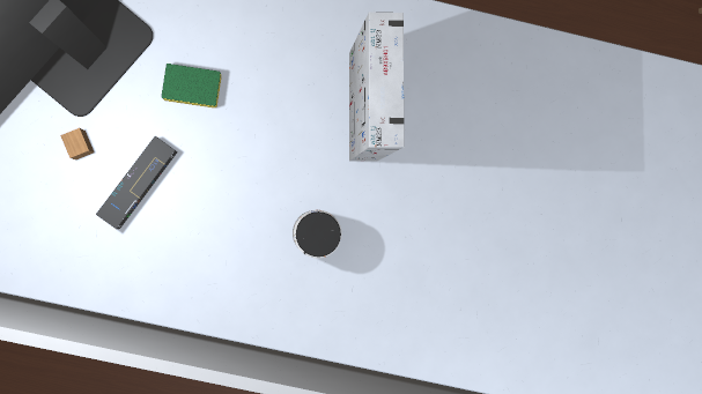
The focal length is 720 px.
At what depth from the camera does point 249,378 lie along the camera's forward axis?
1161 mm

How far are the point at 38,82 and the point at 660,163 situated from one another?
121.2 centimetres

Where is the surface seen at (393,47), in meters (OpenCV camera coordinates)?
(0.066, -0.230, 1.111)

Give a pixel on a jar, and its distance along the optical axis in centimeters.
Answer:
(317, 233), 128.1 centimeters

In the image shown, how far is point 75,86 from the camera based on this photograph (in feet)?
4.353

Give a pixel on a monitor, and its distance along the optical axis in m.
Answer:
[9,20], 1.009 m

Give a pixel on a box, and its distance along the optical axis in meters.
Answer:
(137, 183), 1.309 meters

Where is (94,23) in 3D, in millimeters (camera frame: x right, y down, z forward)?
(-482, -326, 1333)

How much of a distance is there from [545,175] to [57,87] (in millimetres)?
948

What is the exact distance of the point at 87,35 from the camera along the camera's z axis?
121.3cm

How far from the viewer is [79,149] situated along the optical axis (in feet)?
4.239

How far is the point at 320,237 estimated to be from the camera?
1.282 m

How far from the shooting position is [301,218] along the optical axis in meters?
1.296

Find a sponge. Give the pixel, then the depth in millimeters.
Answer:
(191, 86), 1327 millimeters

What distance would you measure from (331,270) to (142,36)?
0.570 meters

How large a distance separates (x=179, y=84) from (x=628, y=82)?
0.879m

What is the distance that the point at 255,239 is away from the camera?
1.366 metres

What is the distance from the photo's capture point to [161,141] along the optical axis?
1316 millimetres
